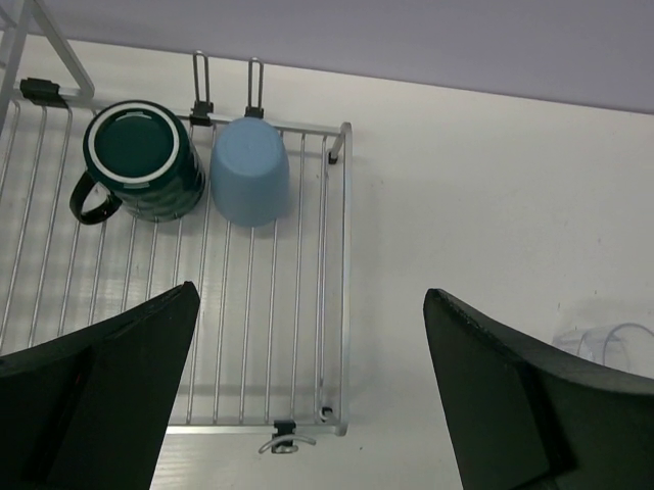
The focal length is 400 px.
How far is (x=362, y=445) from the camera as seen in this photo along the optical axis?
42.8cm

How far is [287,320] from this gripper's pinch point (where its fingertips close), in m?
0.301

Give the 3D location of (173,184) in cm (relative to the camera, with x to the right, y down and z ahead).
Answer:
(-12.6, -5.3, 33.1)

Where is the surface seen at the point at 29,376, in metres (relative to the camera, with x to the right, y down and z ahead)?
(-0.051, 0.022, 0.068)

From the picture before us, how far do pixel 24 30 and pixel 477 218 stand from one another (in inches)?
18.77

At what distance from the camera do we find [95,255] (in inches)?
16.42

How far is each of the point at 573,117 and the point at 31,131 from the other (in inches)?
27.52

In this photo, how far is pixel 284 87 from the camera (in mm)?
498

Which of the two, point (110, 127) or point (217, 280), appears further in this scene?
point (217, 280)

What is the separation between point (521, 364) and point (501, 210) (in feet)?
1.592

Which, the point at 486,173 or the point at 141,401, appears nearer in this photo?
the point at 141,401

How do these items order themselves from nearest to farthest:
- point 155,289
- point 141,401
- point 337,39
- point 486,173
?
point 141,401 < point 155,289 < point 337,39 < point 486,173

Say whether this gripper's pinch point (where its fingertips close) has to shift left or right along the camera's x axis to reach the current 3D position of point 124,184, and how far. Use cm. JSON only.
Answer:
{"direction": "left", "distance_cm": 15.2}

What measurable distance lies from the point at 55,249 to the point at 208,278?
0.158m

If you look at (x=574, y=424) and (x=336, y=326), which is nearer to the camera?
(x=574, y=424)

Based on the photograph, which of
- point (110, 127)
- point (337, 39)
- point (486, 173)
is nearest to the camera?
point (110, 127)

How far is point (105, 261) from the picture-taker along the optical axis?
0.418 metres

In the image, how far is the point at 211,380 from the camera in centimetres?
41.3

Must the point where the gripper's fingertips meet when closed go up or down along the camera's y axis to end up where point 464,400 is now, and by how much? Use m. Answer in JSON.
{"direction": "down", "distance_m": 0.024}

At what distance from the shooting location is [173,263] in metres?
0.430

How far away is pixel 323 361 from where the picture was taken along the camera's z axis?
0.439 metres

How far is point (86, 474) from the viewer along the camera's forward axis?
0.083 m

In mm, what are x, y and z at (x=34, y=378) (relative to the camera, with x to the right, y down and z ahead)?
(-50, 23, 68)

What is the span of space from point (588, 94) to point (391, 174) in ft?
1.065

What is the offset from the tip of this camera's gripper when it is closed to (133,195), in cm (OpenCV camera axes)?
(-14.8, -5.9, 16.9)

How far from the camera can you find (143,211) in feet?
1.168

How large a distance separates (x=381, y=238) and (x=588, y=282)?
28.9 cm
